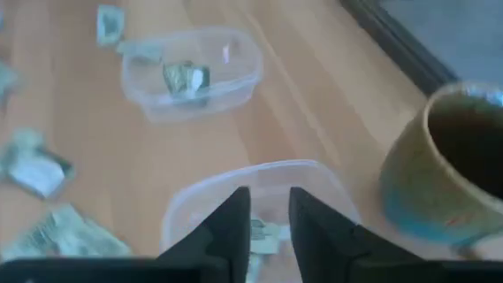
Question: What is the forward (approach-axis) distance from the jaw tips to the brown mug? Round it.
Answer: About 6 centimeters.

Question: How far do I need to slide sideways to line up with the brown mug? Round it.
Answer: 11 centimeters to the right, roughly.

